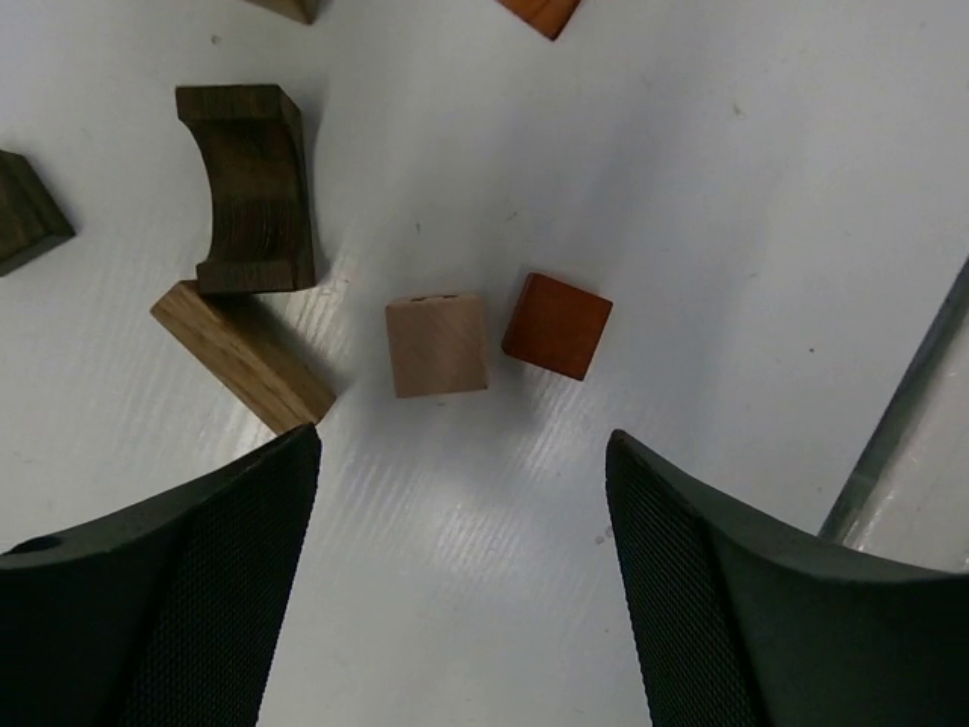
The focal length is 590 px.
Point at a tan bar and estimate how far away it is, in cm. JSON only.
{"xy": [244, 356], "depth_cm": 18.1}
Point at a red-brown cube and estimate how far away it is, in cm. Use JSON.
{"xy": [559, 324], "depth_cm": 20.3}
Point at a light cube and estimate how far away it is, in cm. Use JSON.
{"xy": [436, 343], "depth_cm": 18.6}
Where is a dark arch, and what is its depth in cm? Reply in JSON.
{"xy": [250, 188], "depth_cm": 18.6}
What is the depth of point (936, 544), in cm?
24.1
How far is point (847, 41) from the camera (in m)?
0.208
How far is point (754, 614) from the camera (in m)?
0.066
